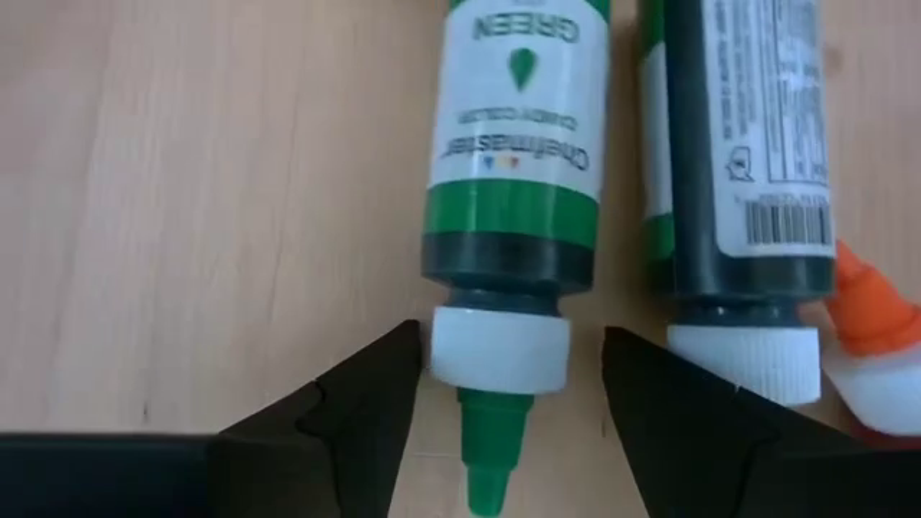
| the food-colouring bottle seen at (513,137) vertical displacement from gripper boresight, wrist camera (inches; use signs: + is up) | +1.9 |
